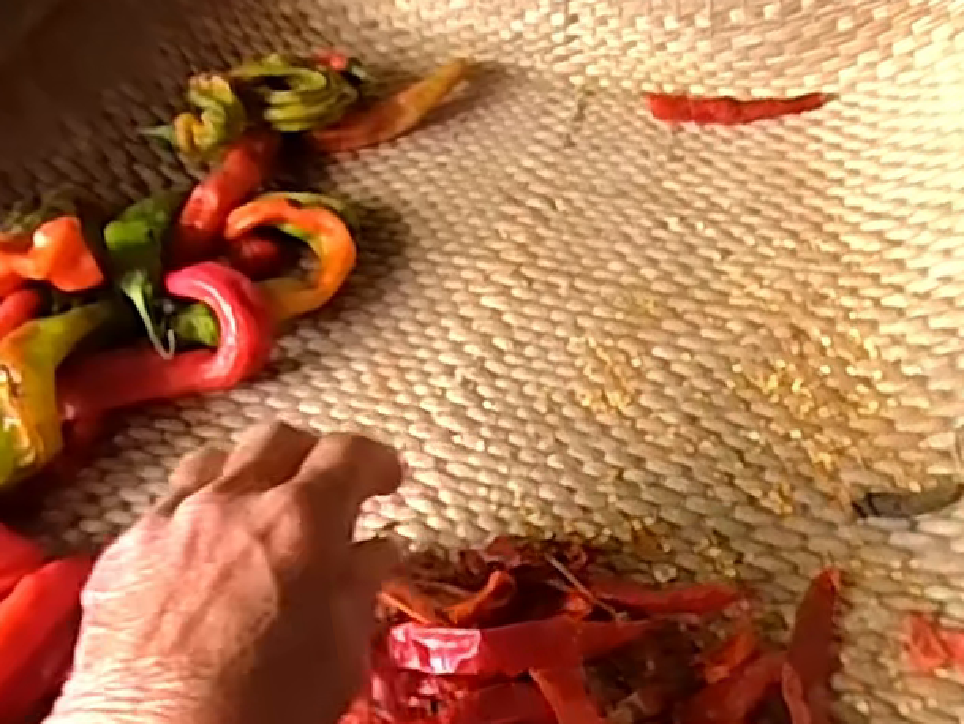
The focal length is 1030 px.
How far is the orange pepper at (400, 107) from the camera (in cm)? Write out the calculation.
Endpoints: (316, 147), (472, 67)
True span ≈ 10.0 cm
Apparent span = √((472 - 316)² + (147 - 67)²) = 175 px
Depth = focal length × true span / apparent span = 1030 × 10.0 / 175 = 58.9 cm
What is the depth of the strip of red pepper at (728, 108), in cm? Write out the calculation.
Endpoints: (646, 106), (823, 106)
True span ≈ 10.0 cm
Apparent span = 823 - 646 = 177 px
Depth = focal length × true span / apparent span = 1030 × 10.0 / 177 = 58.2 cm
